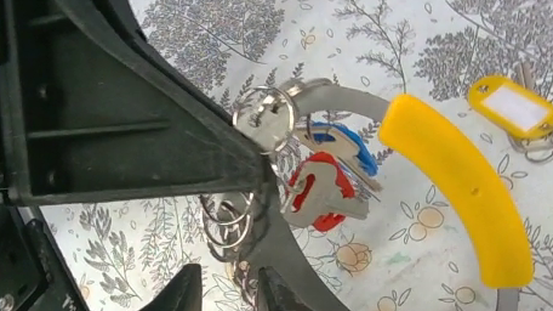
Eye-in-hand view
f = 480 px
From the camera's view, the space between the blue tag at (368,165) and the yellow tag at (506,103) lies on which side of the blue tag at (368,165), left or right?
right
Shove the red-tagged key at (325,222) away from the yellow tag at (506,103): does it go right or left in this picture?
left
